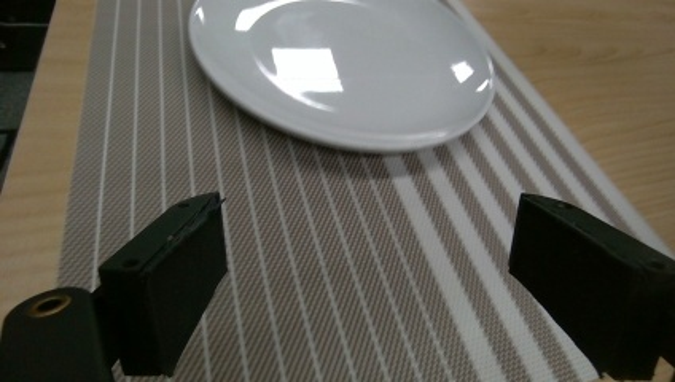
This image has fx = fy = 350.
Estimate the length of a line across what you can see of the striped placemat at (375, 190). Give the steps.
True size ≈ 30.3 cm
Endpoints: (72, 190), (615, 190)
Size in the image = 615 - 72 = 543 px
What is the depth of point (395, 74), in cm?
24.4
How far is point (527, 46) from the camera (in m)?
0.307
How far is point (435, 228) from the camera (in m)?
0.177
